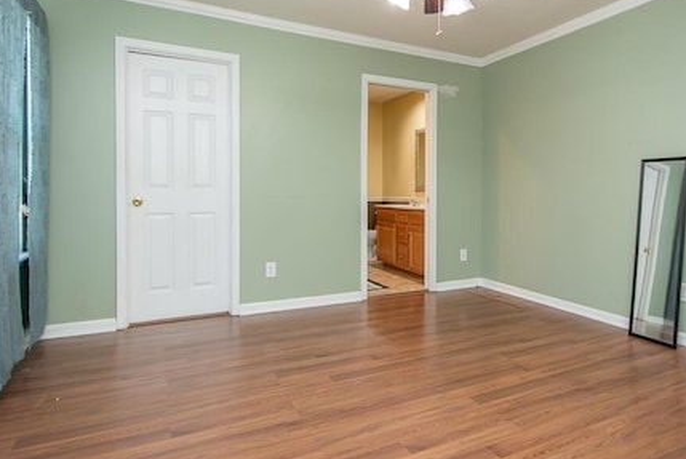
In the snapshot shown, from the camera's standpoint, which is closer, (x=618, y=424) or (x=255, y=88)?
(x=618, y=424)

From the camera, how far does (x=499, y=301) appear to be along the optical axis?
4141 millimetres

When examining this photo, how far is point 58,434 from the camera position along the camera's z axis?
7.17 ft

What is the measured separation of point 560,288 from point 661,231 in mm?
1068

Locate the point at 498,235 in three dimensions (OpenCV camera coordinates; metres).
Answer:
(1.64, 0.06, 4.52)

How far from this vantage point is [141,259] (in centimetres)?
378

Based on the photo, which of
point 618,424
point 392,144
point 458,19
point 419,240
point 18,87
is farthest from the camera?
point 392,144

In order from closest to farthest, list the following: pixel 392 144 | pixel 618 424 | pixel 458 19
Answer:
pixel 618 424
pixel 458 19
pixel 392 144

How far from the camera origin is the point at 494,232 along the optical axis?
4.57m

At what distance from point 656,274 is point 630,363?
777 mm

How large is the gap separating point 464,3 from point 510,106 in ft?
8.08

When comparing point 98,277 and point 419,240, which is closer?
point 98,277

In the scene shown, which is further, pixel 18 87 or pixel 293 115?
pixel 293 115

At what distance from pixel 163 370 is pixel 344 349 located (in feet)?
3.47

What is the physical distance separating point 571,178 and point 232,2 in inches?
123

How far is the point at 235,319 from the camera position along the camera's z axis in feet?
12.7

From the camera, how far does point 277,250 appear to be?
4060mm

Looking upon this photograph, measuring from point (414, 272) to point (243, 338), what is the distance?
2.60m

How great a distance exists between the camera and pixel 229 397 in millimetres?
2452

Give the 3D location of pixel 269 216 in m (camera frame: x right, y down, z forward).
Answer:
(-0.61, -0.13, 4.01)

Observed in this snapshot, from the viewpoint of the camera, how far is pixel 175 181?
12.5ft

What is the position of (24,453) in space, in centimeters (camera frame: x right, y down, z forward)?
(-122, 86, 205)

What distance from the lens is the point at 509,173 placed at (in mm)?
4321
